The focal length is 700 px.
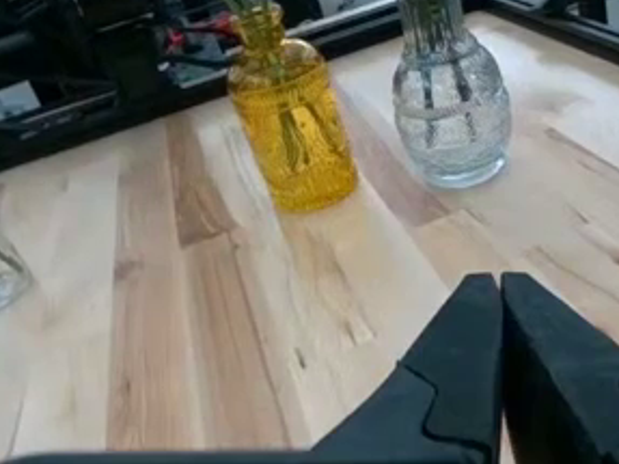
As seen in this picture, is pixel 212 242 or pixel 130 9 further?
pixel 130 9

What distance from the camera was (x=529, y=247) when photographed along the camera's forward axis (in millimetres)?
362

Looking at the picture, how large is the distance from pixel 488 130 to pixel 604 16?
12.99 inches

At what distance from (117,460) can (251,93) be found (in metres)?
0.414

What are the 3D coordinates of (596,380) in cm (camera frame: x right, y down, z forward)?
(2.9, 1.5, 6.7)

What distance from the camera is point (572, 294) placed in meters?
0.321

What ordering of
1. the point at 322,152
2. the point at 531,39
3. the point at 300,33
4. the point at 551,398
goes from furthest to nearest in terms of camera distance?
the point at 300,33
the point at 531,39
the point at 322,152
the point at 551,398

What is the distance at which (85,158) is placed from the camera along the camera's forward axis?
0.700 meters

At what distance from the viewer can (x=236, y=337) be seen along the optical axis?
0.380 metres

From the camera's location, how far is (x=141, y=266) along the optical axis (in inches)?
18.94

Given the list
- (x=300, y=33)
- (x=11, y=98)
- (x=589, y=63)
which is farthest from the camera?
(x=11, y=98)

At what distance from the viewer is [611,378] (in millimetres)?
67

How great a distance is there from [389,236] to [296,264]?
0.188 feet

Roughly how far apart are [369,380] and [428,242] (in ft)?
0.351

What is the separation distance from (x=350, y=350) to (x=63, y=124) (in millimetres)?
513

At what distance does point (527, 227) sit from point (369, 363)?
123 millimetres

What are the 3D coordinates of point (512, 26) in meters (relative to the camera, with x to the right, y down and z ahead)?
(0.204, -0.207, 0.670)

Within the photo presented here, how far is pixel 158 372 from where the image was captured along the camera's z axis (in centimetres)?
37.7

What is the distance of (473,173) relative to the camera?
0.426 meters

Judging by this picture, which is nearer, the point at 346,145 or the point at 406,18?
the point at 406,18

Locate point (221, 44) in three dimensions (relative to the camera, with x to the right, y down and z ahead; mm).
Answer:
(-99, -217, 822)

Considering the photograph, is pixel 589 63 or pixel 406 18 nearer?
pixel 406 18

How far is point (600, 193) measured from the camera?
1.256ft
